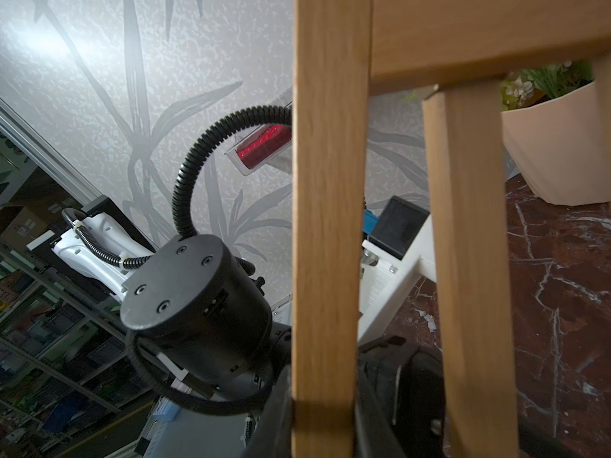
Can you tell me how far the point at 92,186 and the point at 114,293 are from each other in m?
0.524

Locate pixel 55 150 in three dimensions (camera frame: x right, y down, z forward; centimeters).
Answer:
(-56.4, -16.5, 61.9)

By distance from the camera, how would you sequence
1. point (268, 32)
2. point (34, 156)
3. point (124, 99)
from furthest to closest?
point (34, 156) > point (124, 99) > point (268, 32)

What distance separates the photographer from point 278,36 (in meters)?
0.496

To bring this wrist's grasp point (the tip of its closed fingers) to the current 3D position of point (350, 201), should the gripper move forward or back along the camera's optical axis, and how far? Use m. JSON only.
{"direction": "back", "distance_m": 0.031}

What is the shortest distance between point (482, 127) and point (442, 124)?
0.012 m

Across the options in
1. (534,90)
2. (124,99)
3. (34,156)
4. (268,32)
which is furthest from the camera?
(34,156)

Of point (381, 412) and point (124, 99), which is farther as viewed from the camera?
point (124, 99)

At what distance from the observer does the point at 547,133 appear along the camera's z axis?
0.328 m

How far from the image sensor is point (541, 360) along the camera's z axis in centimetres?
27.9

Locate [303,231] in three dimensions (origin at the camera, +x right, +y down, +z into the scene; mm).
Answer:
(0, 1, 66)

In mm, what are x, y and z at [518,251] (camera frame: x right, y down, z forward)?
(342, 33, 392)

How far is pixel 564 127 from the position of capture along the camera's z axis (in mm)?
313

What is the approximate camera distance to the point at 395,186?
61.3 cm

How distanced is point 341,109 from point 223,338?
0.395 ft

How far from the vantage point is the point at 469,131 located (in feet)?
0.240

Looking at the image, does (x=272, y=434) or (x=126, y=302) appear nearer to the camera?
(x=272, y=434)

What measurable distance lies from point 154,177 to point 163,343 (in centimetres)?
60.2

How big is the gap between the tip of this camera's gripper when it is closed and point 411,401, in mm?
52

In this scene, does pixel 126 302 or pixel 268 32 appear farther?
pixel 268 32

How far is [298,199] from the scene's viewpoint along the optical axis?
0.065 metres

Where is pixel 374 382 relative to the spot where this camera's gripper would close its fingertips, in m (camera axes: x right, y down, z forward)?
(0.024, 0.011, 0.015)

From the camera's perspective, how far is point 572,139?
31.7cm

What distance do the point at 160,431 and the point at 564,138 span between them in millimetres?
999

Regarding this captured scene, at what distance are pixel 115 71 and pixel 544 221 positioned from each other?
0.836 meters

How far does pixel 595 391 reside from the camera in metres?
0.236

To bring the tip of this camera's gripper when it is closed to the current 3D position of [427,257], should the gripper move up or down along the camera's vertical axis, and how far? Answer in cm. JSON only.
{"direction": "up", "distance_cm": 3.7}
